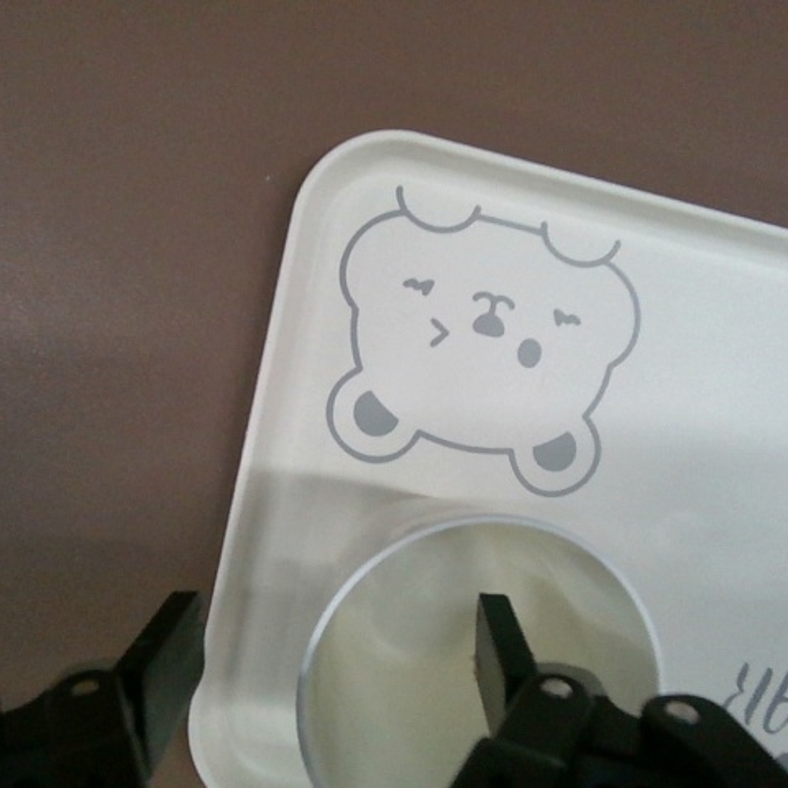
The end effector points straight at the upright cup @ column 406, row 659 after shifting 1.9 cm to the right and 2.5 cm down.
